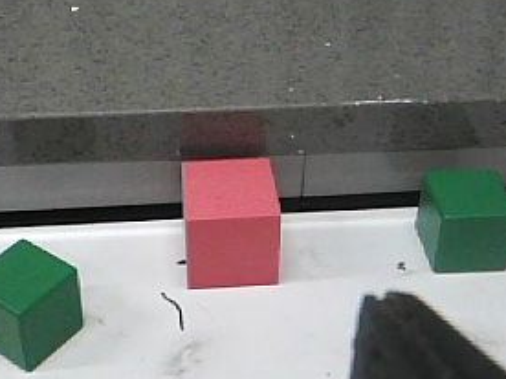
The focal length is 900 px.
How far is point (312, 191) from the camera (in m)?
0.640
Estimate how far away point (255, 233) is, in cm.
55.4
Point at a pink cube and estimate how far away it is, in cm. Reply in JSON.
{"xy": [228, 193], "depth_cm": 56.6}
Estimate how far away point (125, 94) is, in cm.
60.1
